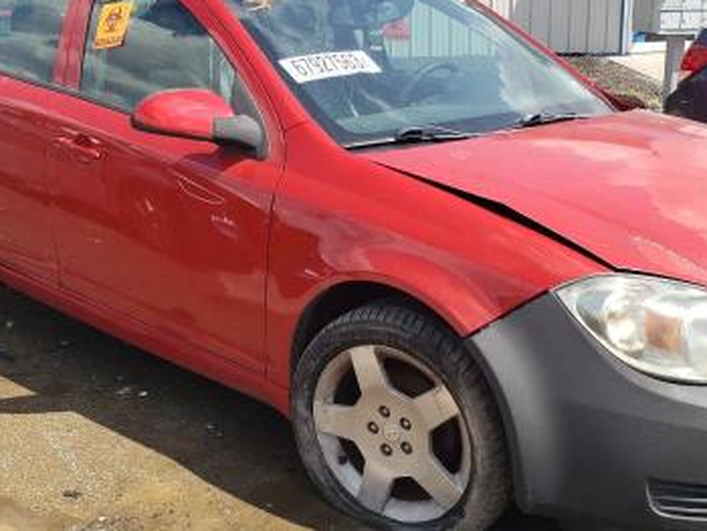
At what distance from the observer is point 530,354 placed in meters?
2.59

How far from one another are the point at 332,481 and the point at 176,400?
106 centimetres

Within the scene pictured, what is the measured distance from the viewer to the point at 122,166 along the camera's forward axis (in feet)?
11.6

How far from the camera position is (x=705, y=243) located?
8.83 feet

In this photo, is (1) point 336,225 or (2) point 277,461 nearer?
(1) point 336,225

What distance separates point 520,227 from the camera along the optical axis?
2.69m

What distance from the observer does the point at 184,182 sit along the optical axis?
333 cm

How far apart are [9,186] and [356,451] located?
179 cm

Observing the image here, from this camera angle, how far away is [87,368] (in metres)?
4.31

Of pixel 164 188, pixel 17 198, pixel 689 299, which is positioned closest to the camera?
pixel 689 299

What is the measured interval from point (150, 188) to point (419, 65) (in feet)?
3.15

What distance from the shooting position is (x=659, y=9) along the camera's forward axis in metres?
8.66

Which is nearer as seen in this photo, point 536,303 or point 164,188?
point 536,303

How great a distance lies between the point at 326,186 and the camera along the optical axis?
3.00m

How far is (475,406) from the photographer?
270 centimetres

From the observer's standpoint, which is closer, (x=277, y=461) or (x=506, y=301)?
(x=506, y=301)

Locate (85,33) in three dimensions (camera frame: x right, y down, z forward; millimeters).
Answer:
(-939, -817, 3867)

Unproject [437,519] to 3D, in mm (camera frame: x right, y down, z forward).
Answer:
(226, 685, 2948)

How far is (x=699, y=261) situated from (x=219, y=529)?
5.04ft

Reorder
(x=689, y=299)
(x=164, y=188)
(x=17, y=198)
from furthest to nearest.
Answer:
1. (x=17, y=198)
2. (x=164, y=188)
3. (x=689, y=299)

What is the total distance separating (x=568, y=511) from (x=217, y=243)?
1.29m

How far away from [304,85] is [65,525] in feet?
4.76

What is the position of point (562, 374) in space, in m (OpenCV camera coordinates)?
(0.49, 0.26, 2.55)
